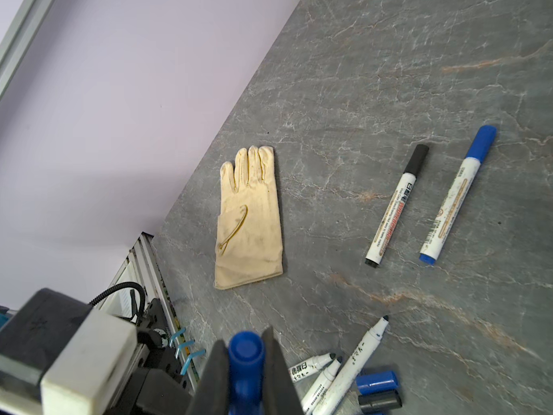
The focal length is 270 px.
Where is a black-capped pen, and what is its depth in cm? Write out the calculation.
Pixel: (397, 205)
Endpoints: (370, 264), (422, 144)
Span in the image = √((422 - 370)² + (264 - 144)²) = 131 px
True span ≈ 13.6 cm
Depth = focal length × true span / span in the image = 270 × 13.6 / 131 = 28.0 cm
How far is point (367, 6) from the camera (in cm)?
45.5
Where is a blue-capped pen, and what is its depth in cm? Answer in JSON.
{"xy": [457, 195], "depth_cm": 25.3}
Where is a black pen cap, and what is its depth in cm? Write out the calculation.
Pixel: (379, 401)
Endpoints: (359, 405), (401, 398)
Span in the image = √((401 - 359)² + (405 - 398)²) = 43 px
True span ≈ 3.6 cm
Depth = focal length × true span / span in the image = 270 × 3.6 / 43 = 22.6 cm
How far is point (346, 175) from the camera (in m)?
0.359
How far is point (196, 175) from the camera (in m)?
0.643
